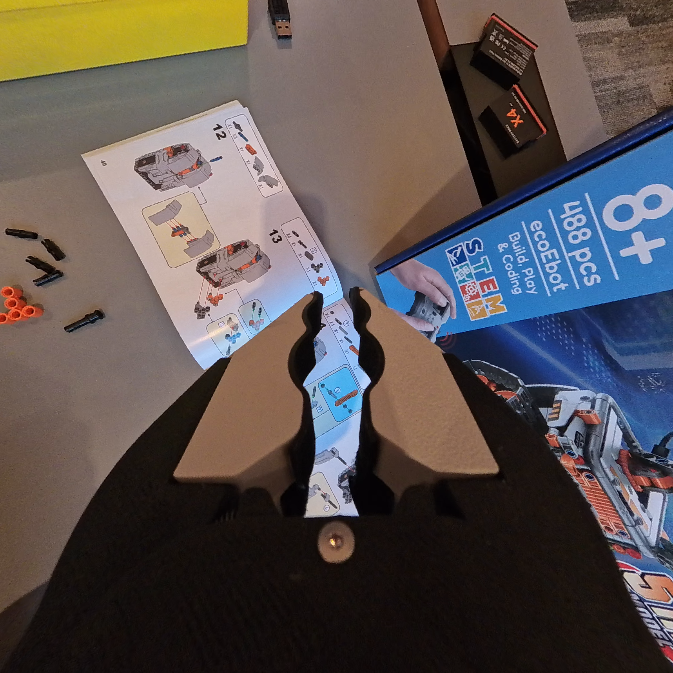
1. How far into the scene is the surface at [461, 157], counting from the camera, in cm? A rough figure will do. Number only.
29
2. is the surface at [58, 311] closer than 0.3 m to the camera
yes
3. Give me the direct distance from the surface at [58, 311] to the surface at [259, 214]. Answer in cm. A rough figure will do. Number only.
16
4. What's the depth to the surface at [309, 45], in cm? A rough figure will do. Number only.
26
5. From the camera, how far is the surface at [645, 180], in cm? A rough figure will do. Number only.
12
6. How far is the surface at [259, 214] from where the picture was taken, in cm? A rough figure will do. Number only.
25
